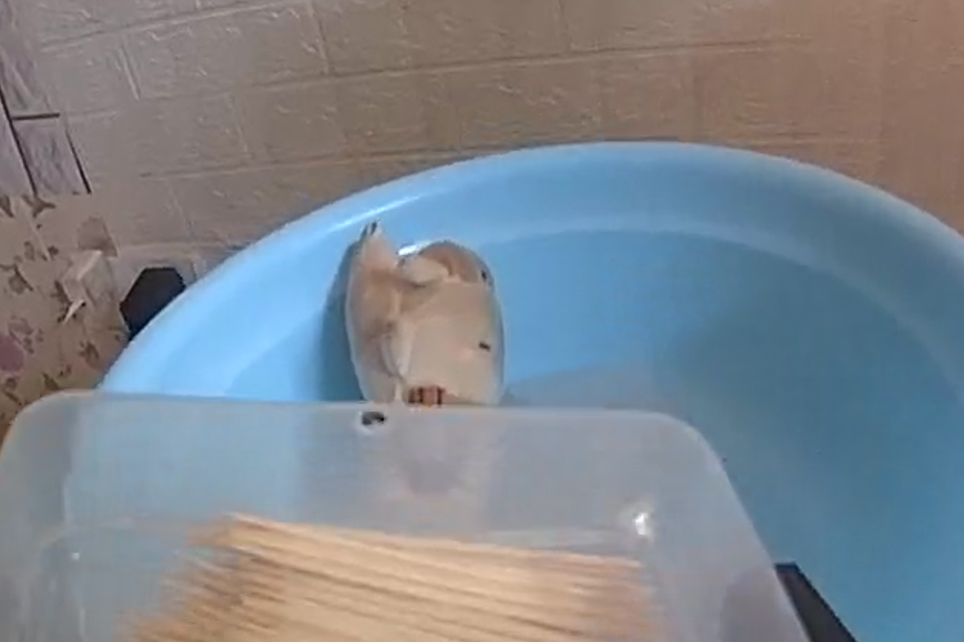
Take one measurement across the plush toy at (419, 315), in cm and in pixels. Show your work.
True span ~ 4.9 cm
Edges: (346, 315), (499, 315)
Span in pixels = 499 - 346 = 153 px
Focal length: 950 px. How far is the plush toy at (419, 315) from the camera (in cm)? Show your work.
Distance = focal length * true span / span in pixels = 950 * 4.9 / 153 = 30.4 cm
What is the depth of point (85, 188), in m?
0.937
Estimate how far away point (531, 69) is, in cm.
71.1
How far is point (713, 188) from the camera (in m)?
0.299
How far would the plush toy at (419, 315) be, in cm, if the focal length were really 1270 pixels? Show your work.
Distance = focal length * true span / span in pixels = 1270 * 4.9 / 153 = 40.7 cm
